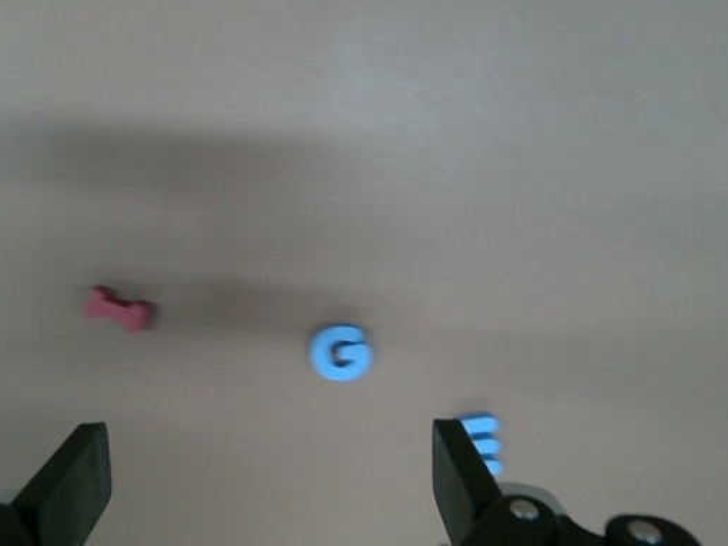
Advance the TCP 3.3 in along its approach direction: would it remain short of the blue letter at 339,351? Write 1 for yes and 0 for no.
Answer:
1
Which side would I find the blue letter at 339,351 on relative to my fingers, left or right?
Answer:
Right
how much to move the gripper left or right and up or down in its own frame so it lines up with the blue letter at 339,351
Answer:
1.2 in right, 0.9 in down
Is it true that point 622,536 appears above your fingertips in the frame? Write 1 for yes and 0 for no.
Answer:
0
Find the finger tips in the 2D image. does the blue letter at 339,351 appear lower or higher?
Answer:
Higher
